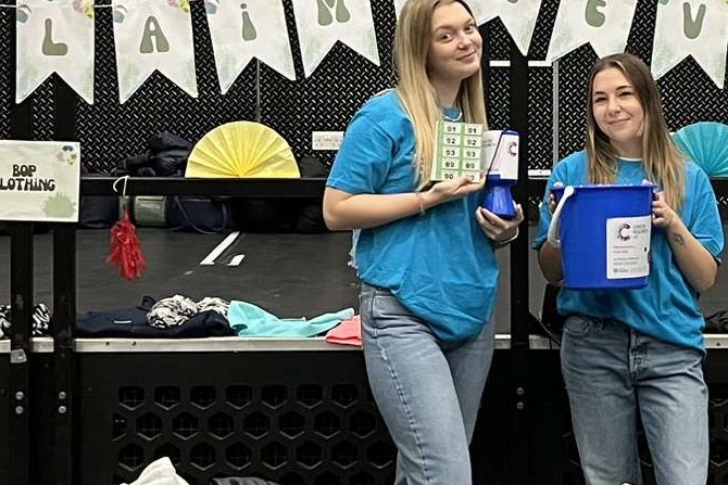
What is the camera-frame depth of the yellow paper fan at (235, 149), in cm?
529.7
